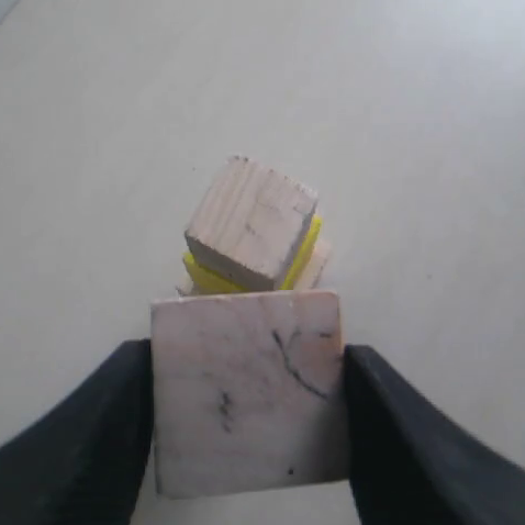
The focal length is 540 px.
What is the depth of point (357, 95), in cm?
49.4
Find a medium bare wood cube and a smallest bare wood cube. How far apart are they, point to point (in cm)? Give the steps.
Medium bare wood cube: at (250, 222), depth ~ 25.8 cm
Smallest bare wood cube: at (250, 414), depth ~ 10.7 cm
Gap across the image ~ 4.3 cm
Depth gap = 25.8 - 10.7 = 15.1 cm
Total distance = sqrt(gap across the image**2 + depth gap**2) = sqrt(4.3**2 + 15.1**2) = 15.7 cm
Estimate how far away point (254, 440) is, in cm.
10.7
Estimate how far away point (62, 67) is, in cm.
50.6
